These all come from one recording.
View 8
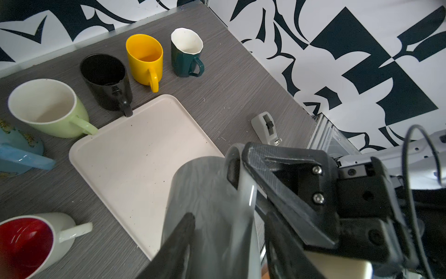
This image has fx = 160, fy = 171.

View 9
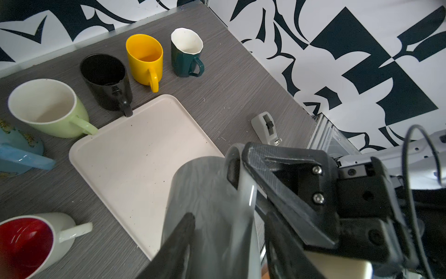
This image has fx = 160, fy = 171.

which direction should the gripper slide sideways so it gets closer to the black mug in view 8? Left.
